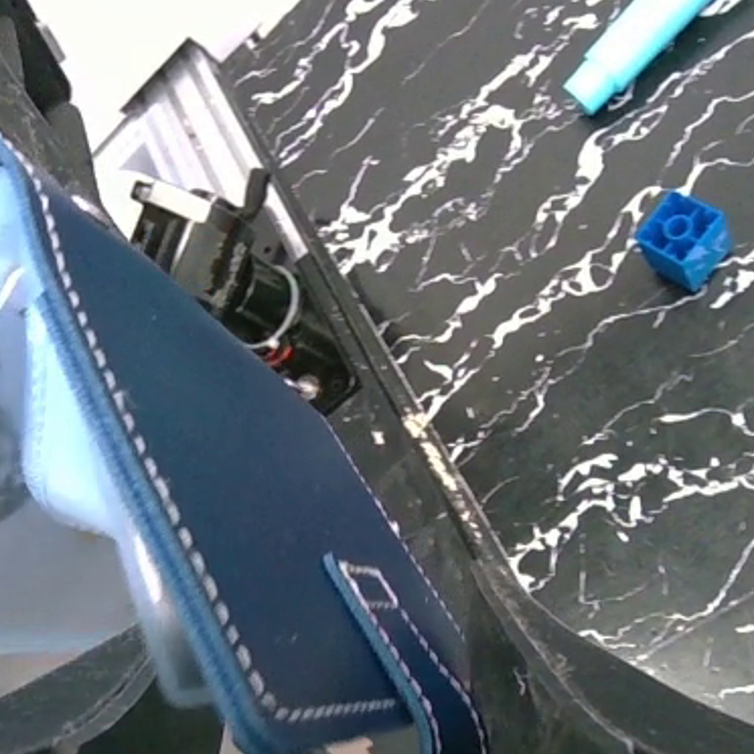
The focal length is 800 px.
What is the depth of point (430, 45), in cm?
58.2
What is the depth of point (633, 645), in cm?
42.6
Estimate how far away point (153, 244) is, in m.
0.488
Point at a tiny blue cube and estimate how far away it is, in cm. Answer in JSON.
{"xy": [684, 238], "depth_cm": 41.4}
